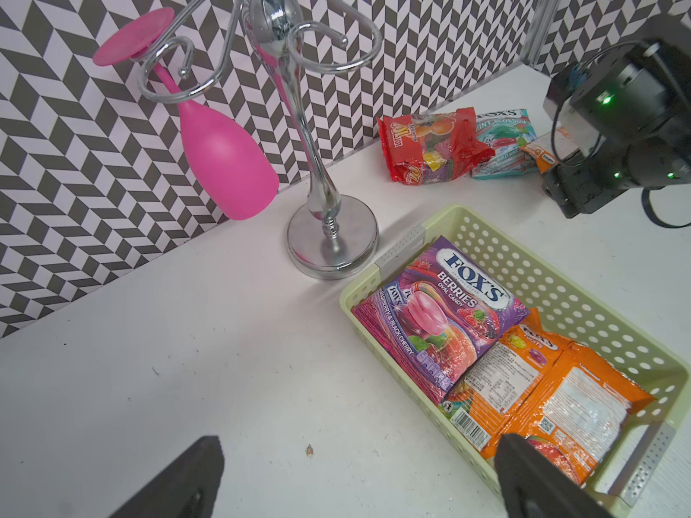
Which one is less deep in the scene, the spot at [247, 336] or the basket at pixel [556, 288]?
basket at pixel [556, 288]
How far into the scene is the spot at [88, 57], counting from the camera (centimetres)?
31.2
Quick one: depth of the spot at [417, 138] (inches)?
19.2
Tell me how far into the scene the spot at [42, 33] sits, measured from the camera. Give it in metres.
0.287
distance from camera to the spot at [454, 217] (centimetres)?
39.5
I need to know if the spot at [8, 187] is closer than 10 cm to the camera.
no
